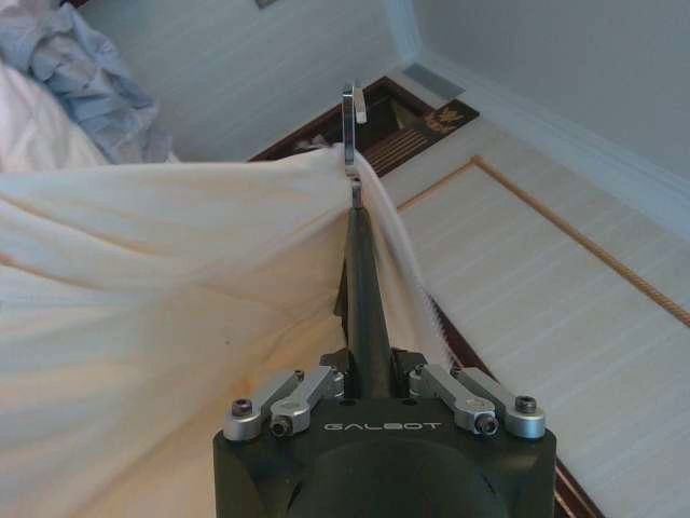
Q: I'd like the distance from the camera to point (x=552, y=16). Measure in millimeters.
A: about 2213 mm
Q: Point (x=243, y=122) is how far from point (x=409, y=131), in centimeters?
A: about 141.9 cm
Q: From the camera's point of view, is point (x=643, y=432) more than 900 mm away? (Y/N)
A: Y
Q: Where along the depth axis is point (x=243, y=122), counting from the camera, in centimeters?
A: about 356.6 cm
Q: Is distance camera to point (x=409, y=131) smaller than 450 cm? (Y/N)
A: Y
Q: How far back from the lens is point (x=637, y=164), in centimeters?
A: about 221.3 cm
